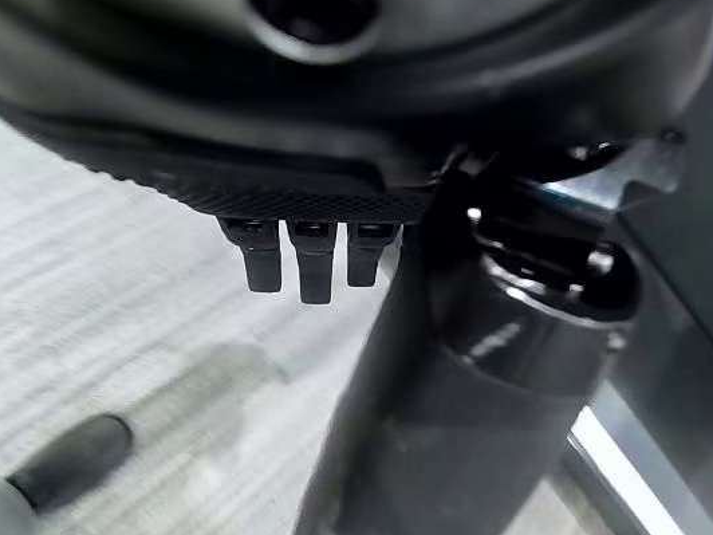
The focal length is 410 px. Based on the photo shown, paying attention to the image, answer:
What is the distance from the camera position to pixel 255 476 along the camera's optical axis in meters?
0.53

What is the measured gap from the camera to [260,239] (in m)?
0.13

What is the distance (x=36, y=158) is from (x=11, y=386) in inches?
12.41

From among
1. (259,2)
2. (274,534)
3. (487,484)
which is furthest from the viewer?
(274,534)

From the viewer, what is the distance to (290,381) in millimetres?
581

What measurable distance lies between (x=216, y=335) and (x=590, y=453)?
21.41 inches

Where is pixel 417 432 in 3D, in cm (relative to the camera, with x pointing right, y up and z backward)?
(1.1, -2.9, -6.9)

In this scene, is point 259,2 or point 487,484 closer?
point 259,2

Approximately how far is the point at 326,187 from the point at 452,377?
0.04m

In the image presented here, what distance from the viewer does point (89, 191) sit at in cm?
58.5

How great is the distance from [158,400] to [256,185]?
1.800ft

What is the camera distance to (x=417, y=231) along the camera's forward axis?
69mm

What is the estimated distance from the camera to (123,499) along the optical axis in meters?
0.48

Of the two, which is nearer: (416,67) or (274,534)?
(416,67)

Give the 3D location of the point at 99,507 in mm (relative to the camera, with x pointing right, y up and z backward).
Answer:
(-311, -290, -467)

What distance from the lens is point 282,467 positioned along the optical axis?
0.54m

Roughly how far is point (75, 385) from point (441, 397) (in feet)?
1.93

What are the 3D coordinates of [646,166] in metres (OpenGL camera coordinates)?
(0.043, 0.015, -0.060)

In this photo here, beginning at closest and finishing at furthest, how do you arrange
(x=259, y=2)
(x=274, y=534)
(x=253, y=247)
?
(x=259, y=2) → (x=253, y=247) → (x=274, y=534)

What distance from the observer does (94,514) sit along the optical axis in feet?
1.52

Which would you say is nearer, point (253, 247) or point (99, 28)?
point (99, 28)

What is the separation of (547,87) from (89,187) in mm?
680

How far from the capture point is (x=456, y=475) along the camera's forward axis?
6.9cm
